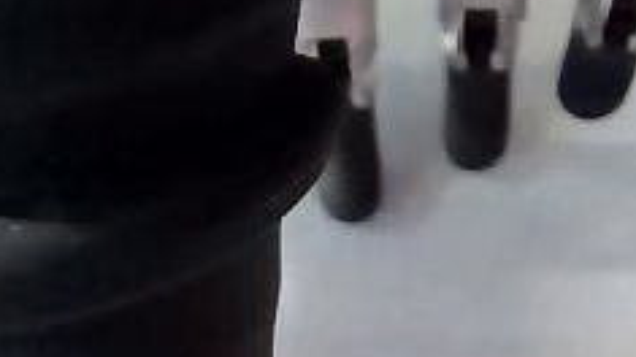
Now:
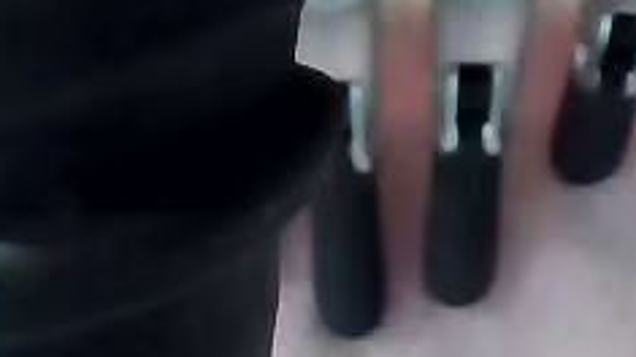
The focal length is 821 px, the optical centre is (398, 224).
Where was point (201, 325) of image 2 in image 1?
on the gripper
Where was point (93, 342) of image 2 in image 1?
on the gripper
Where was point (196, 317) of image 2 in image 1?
on the gripper
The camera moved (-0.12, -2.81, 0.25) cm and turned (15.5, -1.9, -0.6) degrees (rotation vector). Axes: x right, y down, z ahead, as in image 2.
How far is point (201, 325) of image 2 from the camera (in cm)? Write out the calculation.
In image 1: it moves with the camera, so can't triangulate
Depth by eye: about 7.0 cm
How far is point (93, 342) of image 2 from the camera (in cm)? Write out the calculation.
In image 1: it moves with the camera, so can't triangulate
Depth by eye: about 6.6 cm
